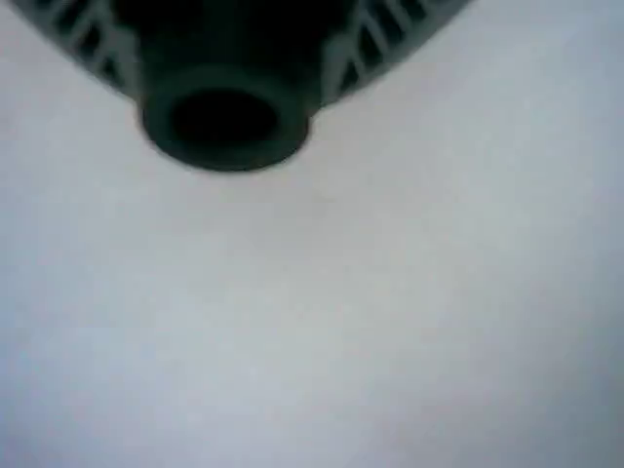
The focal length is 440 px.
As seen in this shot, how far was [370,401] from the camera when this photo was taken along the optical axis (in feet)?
0.592

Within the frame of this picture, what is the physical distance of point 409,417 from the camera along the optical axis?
178 mm

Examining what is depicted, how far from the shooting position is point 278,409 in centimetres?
17.8

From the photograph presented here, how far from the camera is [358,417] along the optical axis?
0.584 ft

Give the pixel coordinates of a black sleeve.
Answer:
(224,123)

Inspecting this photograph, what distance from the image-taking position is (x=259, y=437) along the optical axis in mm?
173
